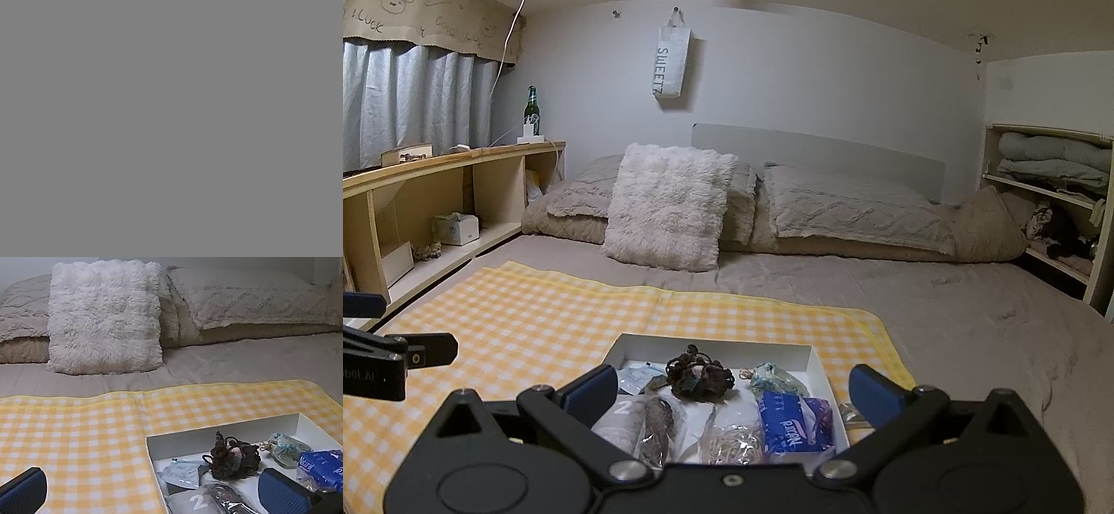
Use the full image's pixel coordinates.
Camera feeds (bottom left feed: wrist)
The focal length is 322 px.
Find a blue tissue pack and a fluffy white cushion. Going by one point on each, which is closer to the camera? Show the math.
Blue tissue pack: pixel (334, 471), depth ≈ 39.3 cm
Fluffy white cushion: pixel (105, 319), depth ≈ 92.3 cm
Depths: 39.3 < 92.3
Closer: blue tissue pack
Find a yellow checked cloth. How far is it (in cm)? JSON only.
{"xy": [49, 439], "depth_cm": 62.8}
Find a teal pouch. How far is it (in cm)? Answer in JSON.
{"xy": [284, 448], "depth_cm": 50.0}
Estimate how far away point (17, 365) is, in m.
1.010
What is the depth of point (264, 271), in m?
1.409
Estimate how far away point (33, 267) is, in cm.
125.1
